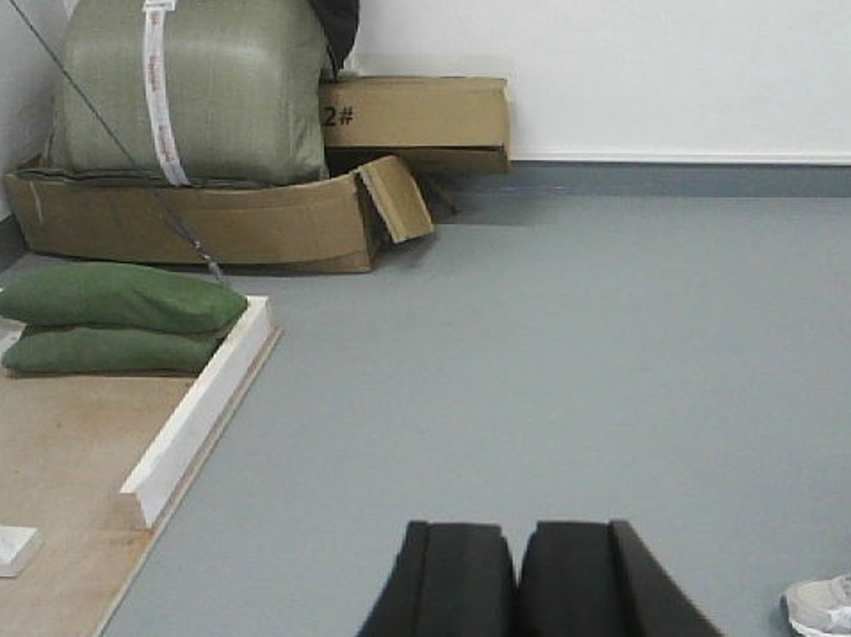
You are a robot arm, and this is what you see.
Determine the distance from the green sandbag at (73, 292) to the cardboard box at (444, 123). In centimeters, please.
About 98.5 cm, straight-line.

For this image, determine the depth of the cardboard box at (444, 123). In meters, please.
2.283 m or so.

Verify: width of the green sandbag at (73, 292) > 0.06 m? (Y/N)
Y

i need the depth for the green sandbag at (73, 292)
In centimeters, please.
Roughly 175.6 cm.

